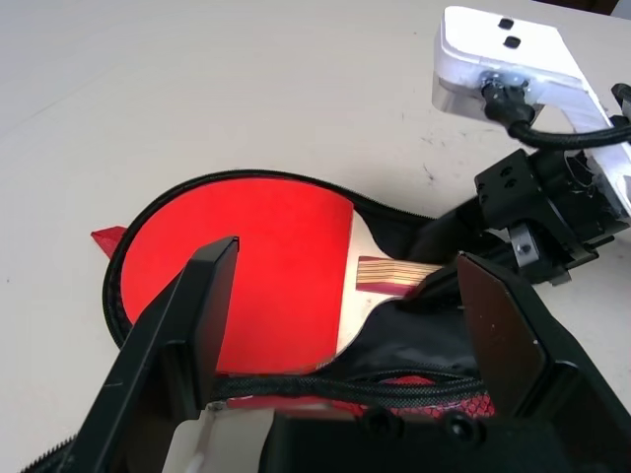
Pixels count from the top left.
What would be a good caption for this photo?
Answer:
Robot arms at work around a red table tennis paddle and its case.
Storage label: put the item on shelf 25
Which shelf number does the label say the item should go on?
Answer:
Shelf 25
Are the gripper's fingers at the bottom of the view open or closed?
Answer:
The gripper is open, with its two fingers spread apart.
Find the depth of the spot at <353, 186>. [m] Leave out the unit.
Answer:
0.323
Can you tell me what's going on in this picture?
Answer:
A robot gripper is over a light tabletop where a red ping-pong paddle lies in an open black case, with another robot arm reaching in from the right.
